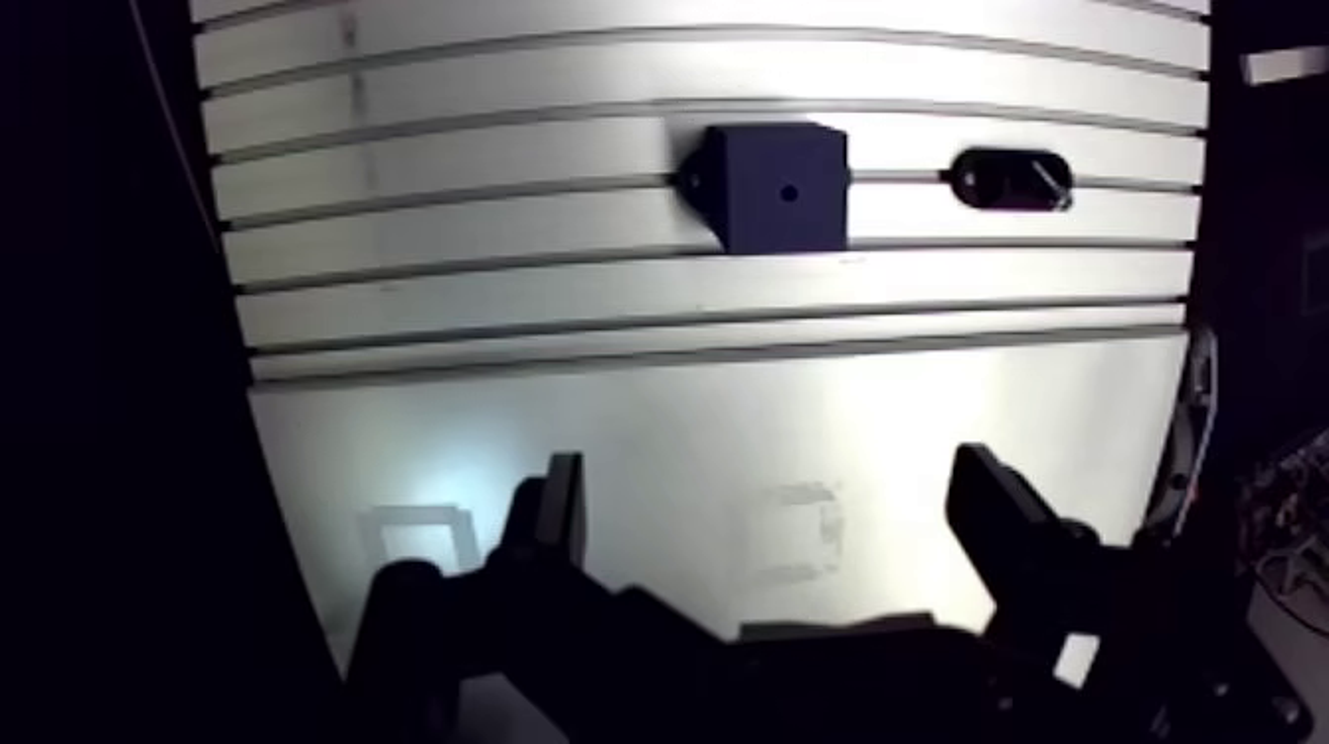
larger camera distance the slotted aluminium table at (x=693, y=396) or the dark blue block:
The slotted aluminium table.
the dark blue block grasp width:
7.9 cm.
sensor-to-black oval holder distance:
47.9 cm.
